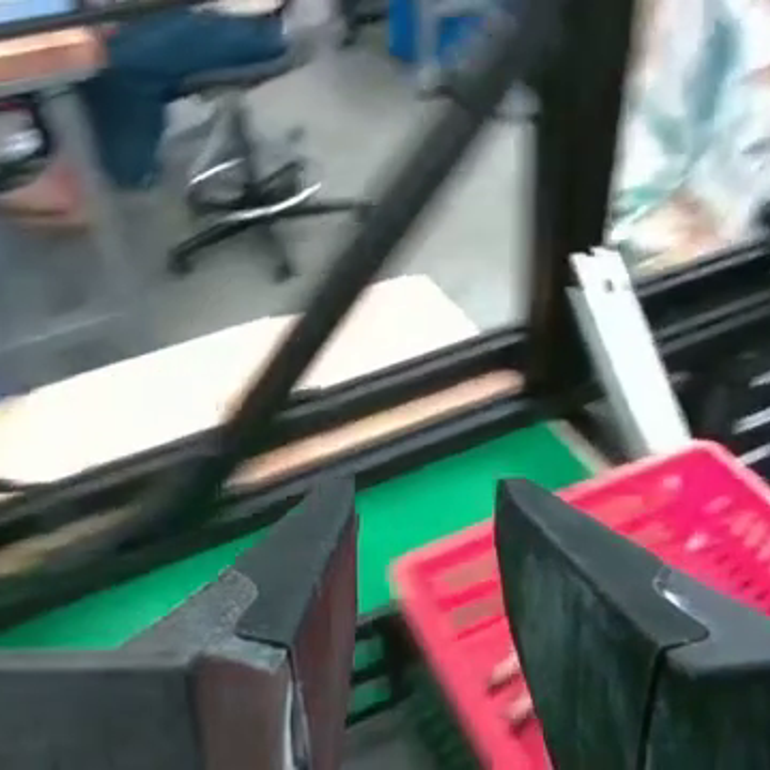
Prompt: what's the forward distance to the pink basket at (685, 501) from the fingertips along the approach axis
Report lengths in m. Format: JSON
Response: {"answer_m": 0.177}

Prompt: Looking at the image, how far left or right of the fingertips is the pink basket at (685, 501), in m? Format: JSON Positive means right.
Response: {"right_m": 0.134}

